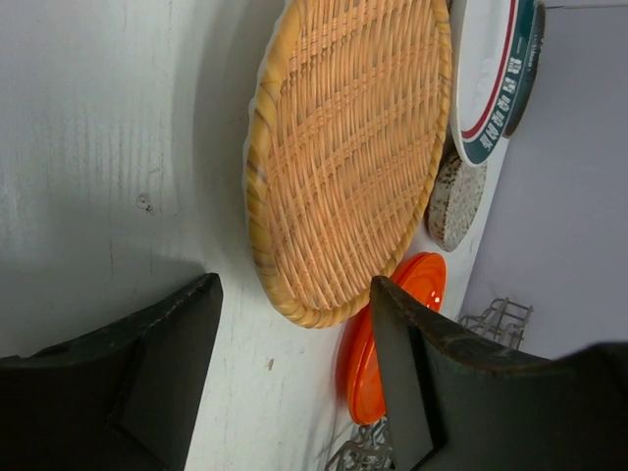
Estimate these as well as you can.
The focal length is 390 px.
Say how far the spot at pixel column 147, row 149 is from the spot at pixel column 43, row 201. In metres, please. Somewhere around 0.031 m.
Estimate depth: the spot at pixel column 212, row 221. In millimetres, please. Looks like 142 mm.
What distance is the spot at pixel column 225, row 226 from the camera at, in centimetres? Roughly 14.8 cm.
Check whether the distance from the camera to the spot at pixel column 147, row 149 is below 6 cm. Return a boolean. False
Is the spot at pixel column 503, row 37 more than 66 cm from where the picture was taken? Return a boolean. False
